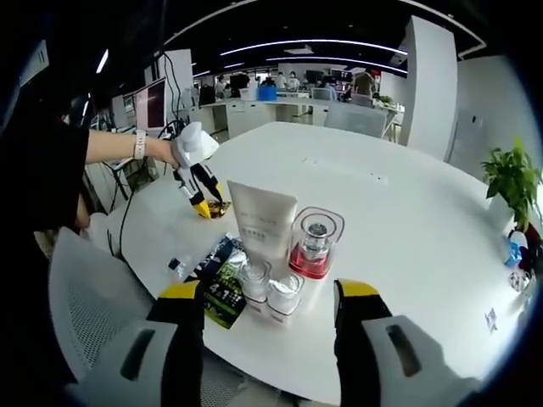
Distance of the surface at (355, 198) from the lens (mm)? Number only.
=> 418
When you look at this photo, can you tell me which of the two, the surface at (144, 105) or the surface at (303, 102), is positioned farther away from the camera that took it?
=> surface at (303, 102)
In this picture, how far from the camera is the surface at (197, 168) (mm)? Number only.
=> 377
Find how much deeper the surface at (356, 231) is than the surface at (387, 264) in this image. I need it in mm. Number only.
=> 72
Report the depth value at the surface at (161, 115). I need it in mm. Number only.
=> 528
